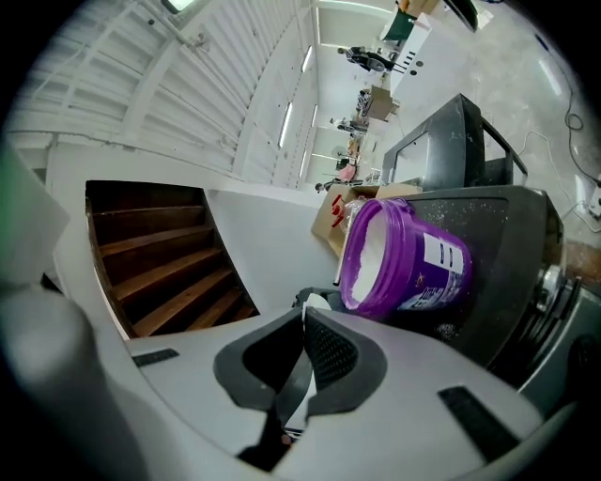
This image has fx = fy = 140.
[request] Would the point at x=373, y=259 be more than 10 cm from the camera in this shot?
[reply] yes
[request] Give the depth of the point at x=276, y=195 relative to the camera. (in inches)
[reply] 65.0 in, roughly.
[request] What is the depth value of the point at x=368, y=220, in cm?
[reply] 24.0 cm.
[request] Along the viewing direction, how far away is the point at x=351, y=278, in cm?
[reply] That's 25.8 cm.
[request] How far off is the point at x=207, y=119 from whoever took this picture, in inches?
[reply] Its depth is about 48.4 in.
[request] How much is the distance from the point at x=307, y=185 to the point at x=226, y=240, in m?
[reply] Somewhere around 4.631 m.
